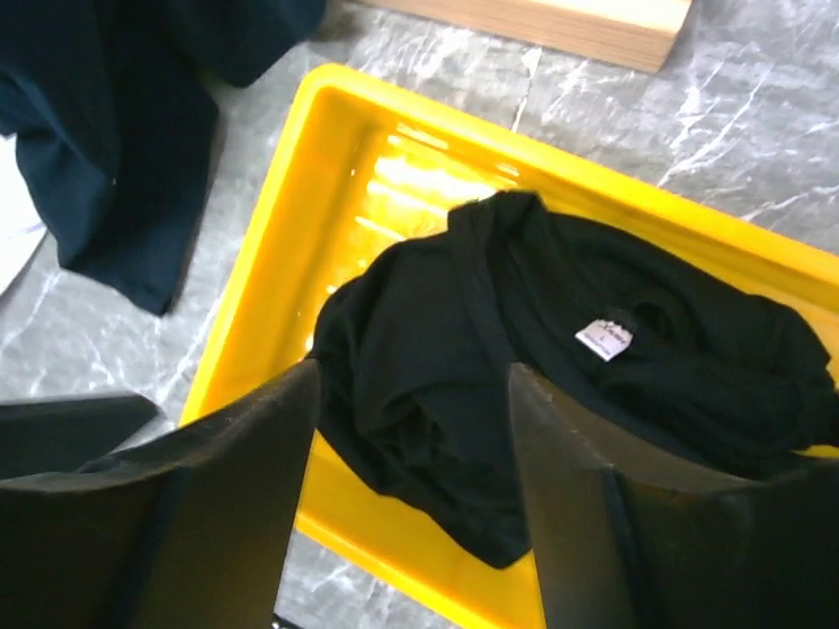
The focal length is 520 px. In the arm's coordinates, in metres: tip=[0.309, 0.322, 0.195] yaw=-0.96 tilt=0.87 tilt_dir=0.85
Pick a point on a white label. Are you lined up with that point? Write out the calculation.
White label: at (607, 340)
Going straight down, the gripper lands at: (482, 339)
Gap right in the image ≈ 0.060 m
Gap up in the image ≈ 0.001 m
Image right, in the arm's axes = (cos(yaw), sin(yaw)) = (cos(-0.96), sin(-0.96)) = (0.574, -0.819)
Image up, in the arm's axes = (-sin(yaw), cos(yaw)) = (0.819, 0.574)
Move = gap right · image right + gap up · image up = 0.060 · (0.574, -0.819) + 0.001 · (0.819, 0.574) = (0.035, -0.049) m
Target = tip + move = (0.309, 0.322) + (0.035, -0.049) = (0.344, 0.273) m
Length of the move = √(0.035² + (-0.049)²) = 0.060 m
Lined up (within 0.02 m)? 0.060 ≥ 0.02, so no
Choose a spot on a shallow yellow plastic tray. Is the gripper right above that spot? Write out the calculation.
Shallow yellow plastic tray: at (374, 160)
Going straight down, the gripper lands at: (482, 339)
Gap right in the image ≈ -0.081 m
Gap up in the image ≈ 0.107 m
Image right, in the arm's axes = (cos(yaw), sin(yaw)) = (cos(-0.96), sin(-0.96)) = (0.574, -0.819)
Image up, in the arm's axes = (-sin(yaw), cos(yaw)) = (0.819, 0.574)
Move = gap right · image right + gap up · image up = -0.081 · (0.574, -0.819) + 0.107 · (0.819, 0.574) = (0.041, 0.128) m
Target = tip + move = (0.309, 0.322) + (0.041, 0.128) = (0.350, 0.450) m
Length of the move = √(0.041² + 0.128²) = 0.134 m
Lined up (within 0.02 m)? 0.134 ≥ 0.02, so no
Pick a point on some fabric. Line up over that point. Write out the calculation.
Fabric: at (721, 380)
Going straight down, the gripper lands at: (482, 339)
Gap right in the image ≈ 0.110 m
Gap up in the image ≈ -0.017 m
Image right, in the arm's axes = (cos(yaw), sin(yaw)) = (cos(-0.96), sin(-0.96)) = (0.574, -0.819)
Image up, in the arm's axes = (-sin(yaw), cos(yaw)) = (0.819, 0.574)
Move = gap right · image right + gap up · image up = 0.110 · (0.574, -0.819) + (-0.017) · (0.819, 0.574) = (0.049, -0.100) m
Target = tip + move = (0.309, 0.322) + (0.049, -0.100) = (0.358, 0.222) m
Length of the move = √(0.049² + (-0.100)²) = 0.111 m
Lined up to begin with (within 0.02 m)? 0.111 ≥ 0.02, so no
